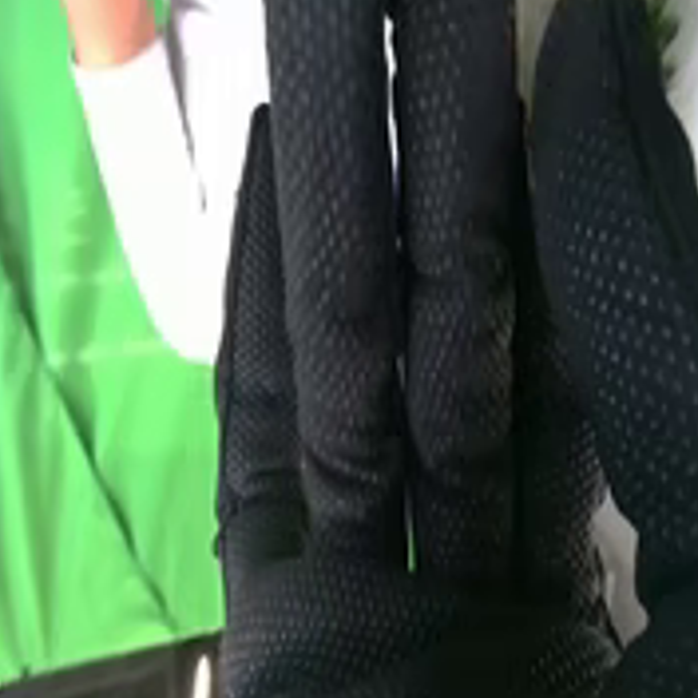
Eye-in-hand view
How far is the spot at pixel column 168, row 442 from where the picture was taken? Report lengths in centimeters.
115.6

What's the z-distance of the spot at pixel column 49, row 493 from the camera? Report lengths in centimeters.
111.1

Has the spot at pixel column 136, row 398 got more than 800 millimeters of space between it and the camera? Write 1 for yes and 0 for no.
1

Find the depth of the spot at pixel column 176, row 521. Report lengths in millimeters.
1200

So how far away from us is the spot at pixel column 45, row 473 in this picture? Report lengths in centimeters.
110.2

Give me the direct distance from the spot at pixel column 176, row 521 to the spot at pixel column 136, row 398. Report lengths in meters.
0.212

